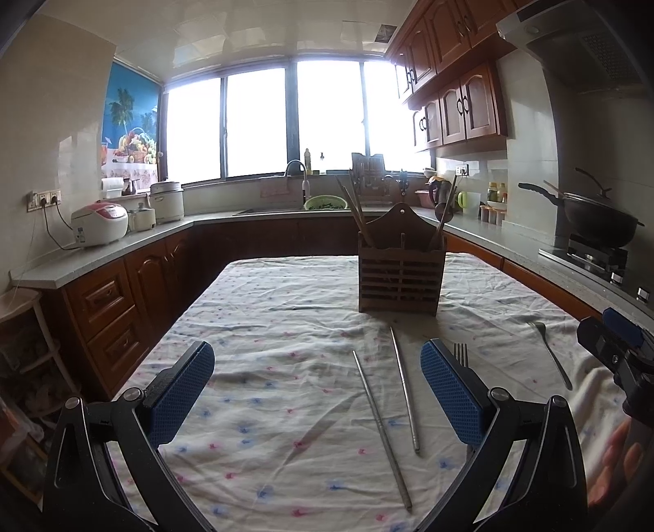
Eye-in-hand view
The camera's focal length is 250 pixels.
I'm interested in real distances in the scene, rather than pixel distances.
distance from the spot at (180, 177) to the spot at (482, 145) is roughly 256.0 centimetres
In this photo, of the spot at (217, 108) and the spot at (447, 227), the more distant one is the spot at (217, 108).
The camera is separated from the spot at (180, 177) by 215.2 centimetres.
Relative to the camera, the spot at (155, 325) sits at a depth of 109.4 centimetres.
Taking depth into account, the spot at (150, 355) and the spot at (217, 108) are 244.4 centimetres apart.
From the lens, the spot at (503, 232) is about 86.4 centimetres away.
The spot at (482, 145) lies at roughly 114.0 centimetres from the camera.
